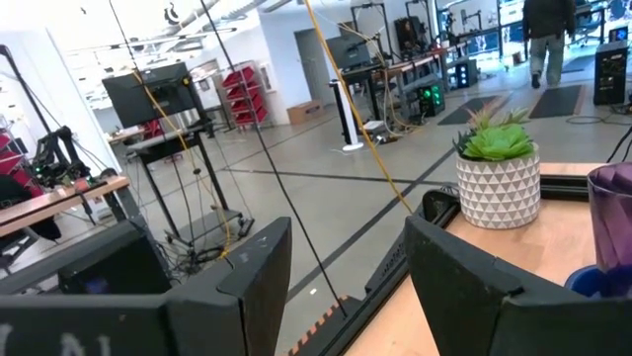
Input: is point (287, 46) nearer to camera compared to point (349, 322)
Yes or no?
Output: No.
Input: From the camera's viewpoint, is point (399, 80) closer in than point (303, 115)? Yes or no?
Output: Yes.
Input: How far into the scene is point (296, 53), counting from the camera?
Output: 6.03 m.
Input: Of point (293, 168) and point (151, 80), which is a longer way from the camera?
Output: Point (293, 168).
